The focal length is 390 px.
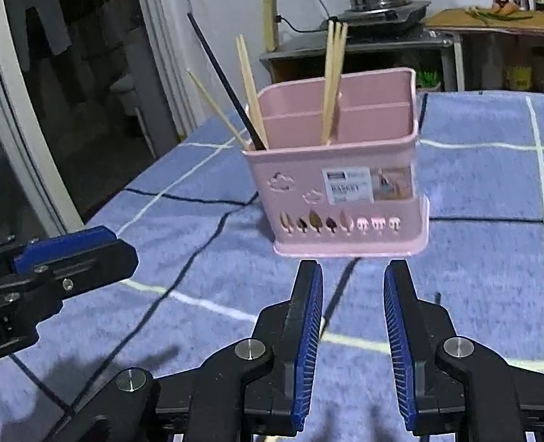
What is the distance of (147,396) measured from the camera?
0.072 metres

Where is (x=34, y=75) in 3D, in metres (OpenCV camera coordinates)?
(-1.932, -1.039, 2.532)

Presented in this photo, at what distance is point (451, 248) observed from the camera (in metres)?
0.312

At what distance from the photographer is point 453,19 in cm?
104.0

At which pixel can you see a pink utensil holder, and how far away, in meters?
(343, 168), 0.302 meters

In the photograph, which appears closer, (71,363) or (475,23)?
(71,363)

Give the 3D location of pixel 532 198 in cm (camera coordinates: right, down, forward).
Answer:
(25.4, -1.7, 32.5)

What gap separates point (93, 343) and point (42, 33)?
2.760 m

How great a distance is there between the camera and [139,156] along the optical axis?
276.1 cm

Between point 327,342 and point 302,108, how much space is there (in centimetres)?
22.4

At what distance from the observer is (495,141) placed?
0.431m

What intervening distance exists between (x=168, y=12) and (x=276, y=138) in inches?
42.70

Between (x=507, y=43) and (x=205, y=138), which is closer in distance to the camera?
(x=205, y=138)

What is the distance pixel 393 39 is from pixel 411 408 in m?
1.281

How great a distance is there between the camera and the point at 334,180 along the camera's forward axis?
0.311 m

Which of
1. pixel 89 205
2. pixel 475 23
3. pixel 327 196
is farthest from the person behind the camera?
pixel 89 205

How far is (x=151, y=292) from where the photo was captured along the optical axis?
38.3cm

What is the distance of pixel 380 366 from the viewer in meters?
0.247
